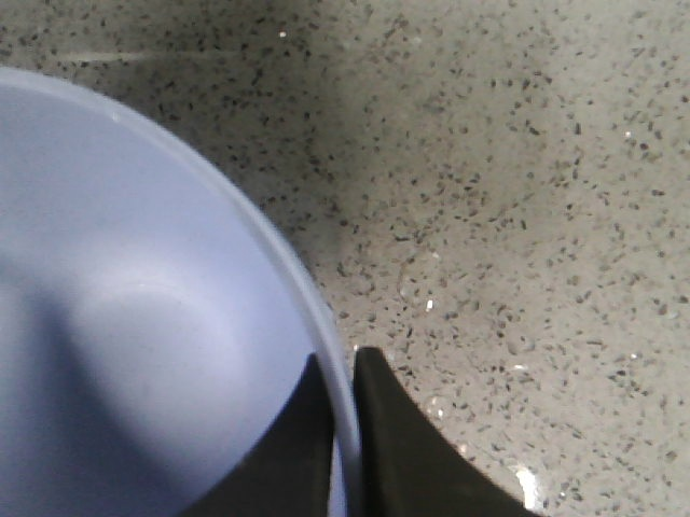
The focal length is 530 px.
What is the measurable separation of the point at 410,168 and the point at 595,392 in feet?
0.292

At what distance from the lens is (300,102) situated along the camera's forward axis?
16.4 centimetres

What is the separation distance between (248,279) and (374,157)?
5.7 centimetres

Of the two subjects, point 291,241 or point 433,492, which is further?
point 291,241

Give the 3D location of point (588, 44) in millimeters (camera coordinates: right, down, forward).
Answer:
(72, -61, 161)

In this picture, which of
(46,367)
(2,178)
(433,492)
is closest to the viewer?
(433,492)

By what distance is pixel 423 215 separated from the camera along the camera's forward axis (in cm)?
16.4

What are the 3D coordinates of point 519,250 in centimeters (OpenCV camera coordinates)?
(5.2, 0.1, 16.3)

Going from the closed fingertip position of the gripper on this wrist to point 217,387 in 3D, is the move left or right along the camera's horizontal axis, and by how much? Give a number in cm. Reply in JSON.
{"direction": "left", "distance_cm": 3.7}

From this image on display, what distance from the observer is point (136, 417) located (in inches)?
5.86

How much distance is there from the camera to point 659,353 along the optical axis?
0.530ft

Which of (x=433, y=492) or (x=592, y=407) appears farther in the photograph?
(x=592, y=407)

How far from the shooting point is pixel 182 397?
0.486 ft

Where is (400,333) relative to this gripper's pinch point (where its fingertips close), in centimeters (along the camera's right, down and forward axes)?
(1.5, -0.5, 4.7)

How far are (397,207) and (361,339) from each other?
0.043 meters

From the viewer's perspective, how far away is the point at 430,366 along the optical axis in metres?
0.165

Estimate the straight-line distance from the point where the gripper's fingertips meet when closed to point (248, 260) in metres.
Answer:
0.041

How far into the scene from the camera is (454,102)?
0.163m

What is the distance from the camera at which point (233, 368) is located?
14.6 centimetres

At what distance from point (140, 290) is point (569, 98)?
0.138 m

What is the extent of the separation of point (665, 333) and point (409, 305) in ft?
0.255

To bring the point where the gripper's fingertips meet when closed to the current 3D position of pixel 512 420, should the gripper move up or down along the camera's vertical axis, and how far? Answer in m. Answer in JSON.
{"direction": "down", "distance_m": 0.022}

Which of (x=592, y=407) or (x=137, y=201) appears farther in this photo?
(x=592, y=407)

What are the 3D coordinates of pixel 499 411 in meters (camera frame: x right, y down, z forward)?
(0.046, 0.051, 0.164)

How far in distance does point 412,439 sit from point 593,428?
11.0 centimetres

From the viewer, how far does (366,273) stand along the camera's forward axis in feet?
0.539

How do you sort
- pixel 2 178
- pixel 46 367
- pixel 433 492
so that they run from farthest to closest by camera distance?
pixel 46 367
pixel 2 178
pixel 433 492
